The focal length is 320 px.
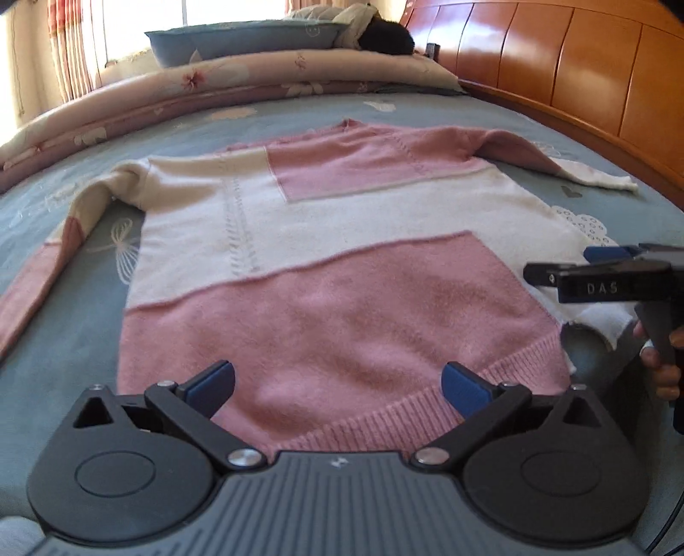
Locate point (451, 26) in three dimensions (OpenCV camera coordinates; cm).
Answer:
(49.8, -116.3, 98.8)

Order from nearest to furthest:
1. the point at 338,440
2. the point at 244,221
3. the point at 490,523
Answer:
1. the point at 490,523
2. the point at 338,440
3. the point at 244,221

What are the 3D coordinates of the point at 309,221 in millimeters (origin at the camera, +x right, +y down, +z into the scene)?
(-26, -59, 278)

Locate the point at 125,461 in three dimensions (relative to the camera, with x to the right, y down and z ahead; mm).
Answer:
(-46, 37, 50)

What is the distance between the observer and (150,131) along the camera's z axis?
0.71 m

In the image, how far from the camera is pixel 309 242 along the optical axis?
0.25m

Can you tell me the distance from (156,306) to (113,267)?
0.321 feet

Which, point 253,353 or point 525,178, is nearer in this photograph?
point 253,353

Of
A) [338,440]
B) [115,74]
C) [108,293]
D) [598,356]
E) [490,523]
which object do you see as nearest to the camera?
[490,523]

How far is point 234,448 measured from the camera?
64 millimetres

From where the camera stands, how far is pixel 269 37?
813mm

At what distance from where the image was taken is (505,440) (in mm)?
60

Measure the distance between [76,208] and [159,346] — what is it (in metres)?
0.23

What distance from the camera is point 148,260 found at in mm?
241

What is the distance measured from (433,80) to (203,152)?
90.2 cm

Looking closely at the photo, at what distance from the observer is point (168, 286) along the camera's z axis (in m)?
0.22

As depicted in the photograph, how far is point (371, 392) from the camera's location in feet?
0.53

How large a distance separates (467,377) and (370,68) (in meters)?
1.08

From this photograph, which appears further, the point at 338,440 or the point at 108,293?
the point at 108,293

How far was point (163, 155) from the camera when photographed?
490mm

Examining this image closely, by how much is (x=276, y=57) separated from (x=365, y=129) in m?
0.60

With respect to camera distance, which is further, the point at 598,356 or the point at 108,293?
the point at 108,293

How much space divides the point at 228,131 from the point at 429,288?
0.57 metres
